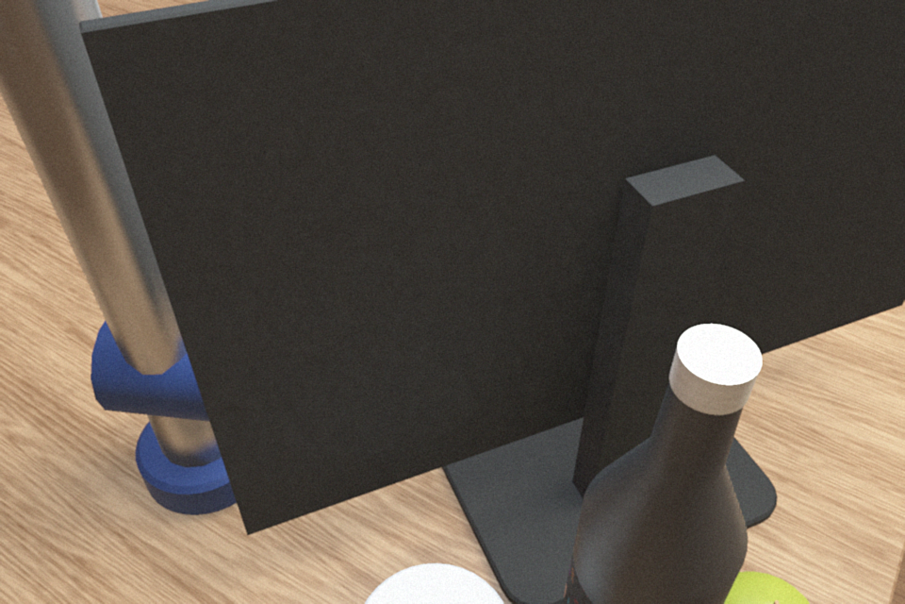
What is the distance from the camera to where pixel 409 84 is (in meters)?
0.331

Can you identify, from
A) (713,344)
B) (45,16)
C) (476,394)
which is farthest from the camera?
(476,394)

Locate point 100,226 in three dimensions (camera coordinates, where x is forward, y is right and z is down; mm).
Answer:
(422, -183, -39)

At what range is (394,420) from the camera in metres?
0.470

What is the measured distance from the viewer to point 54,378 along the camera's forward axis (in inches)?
27.03

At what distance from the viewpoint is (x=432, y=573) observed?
0.438m

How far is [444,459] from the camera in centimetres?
51.7

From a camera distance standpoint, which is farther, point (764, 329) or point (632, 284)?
point (764, 329)

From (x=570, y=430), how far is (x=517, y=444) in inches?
1.77

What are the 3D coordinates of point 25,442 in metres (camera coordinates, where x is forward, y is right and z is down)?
(0.639, -0.336, 0.110)

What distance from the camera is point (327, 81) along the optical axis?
12.41 inches

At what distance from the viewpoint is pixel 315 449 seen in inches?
18.07

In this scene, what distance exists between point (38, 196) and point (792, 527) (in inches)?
31.47

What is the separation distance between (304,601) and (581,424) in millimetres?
246

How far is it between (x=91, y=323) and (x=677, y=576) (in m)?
0.583

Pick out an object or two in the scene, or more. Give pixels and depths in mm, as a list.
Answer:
- monitor (498, 228): 403 mm

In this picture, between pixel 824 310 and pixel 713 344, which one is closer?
pixel 713 344

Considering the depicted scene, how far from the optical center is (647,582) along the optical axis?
0.349 metres
